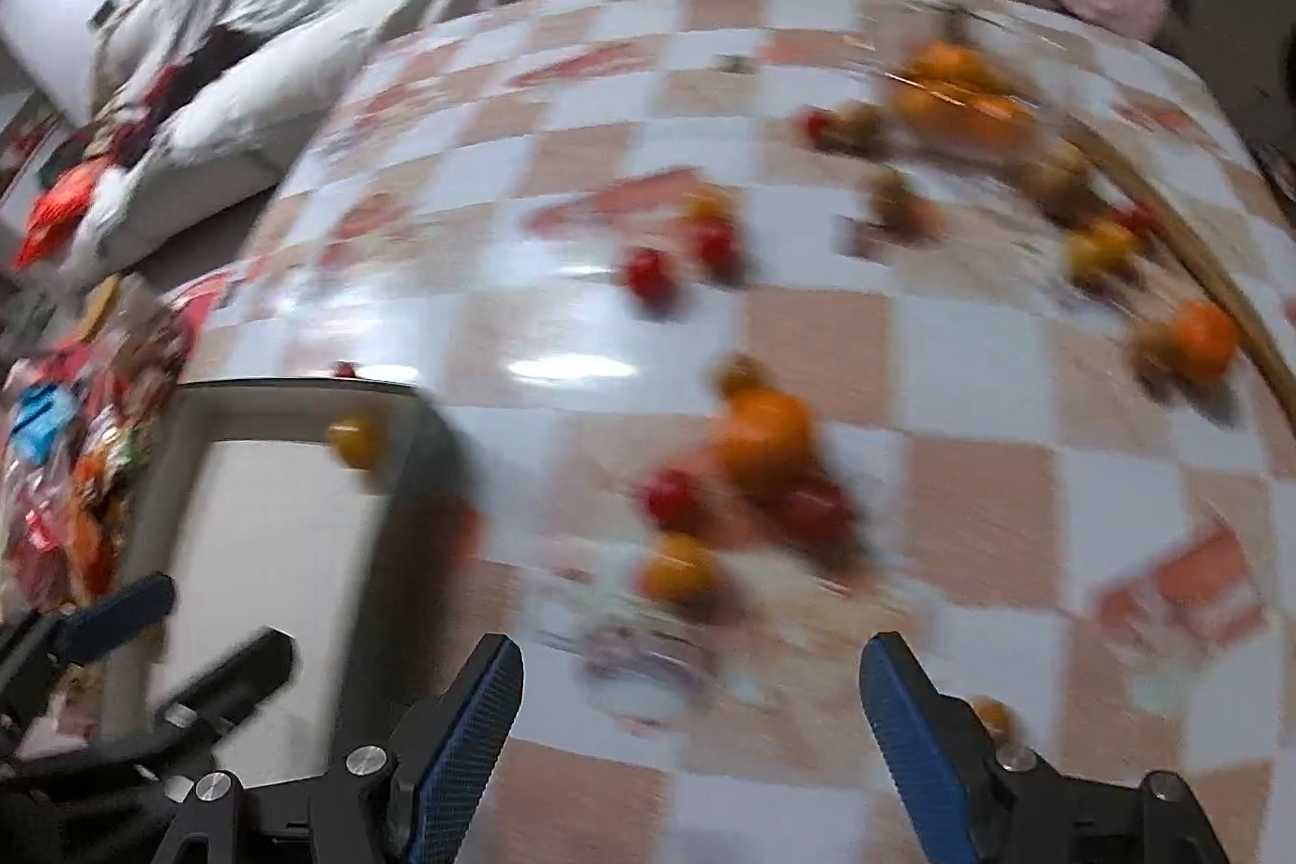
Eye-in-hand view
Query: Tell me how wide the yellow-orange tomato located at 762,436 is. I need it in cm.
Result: 3.3 centimeters
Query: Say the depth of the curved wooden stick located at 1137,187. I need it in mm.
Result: 213 millimeters
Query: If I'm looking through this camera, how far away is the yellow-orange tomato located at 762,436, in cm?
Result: 17.8 centimeters
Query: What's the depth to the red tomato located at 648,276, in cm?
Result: 22.4 centimeters
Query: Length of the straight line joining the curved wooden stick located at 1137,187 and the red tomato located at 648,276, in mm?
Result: 278 millimeters
